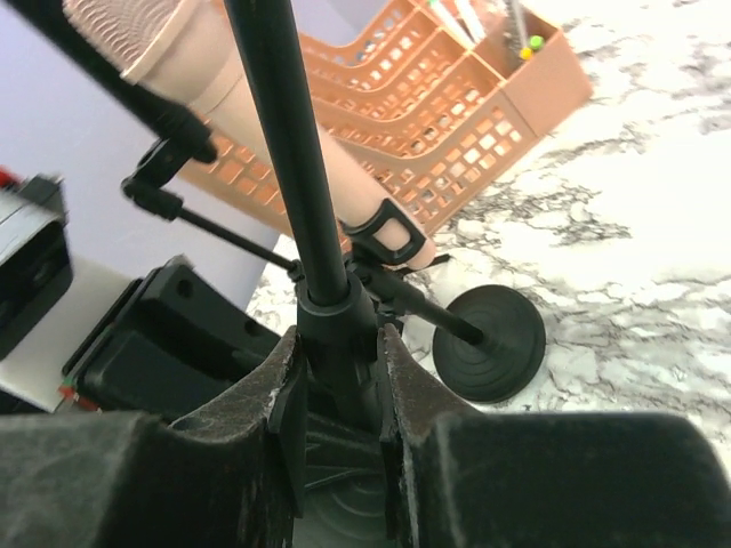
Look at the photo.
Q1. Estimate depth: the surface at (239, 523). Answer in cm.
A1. About 6.5 centimeters.

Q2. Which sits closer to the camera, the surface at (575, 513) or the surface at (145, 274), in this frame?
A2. Pretty sure it's the surface at (575, 513).

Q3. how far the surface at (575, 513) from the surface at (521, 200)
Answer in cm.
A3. About 46.7 centimeters.

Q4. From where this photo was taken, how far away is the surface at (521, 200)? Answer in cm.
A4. That's 46.3 centimeters.

